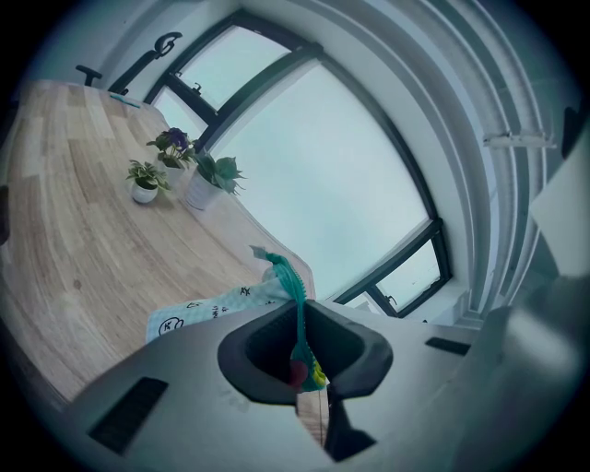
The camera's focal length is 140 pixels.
Prompt: What's nearer the camera in this picture, point <322, 154> or point <326, 239>?
Response: point <322, 154>

Prompt: What depth does the camera see point <395, 122> at? [cm] No need to be exact. Just the number.
Response: 69

Prompt: Could you estimate how far point <283, 170> is from the camera? [cm] No need to be exact. Just the number.
Response: 91

Prompt: I want to know how far point <345, 218> is from the camera. [cm] No need to be exact. Just the number.
Response: 102

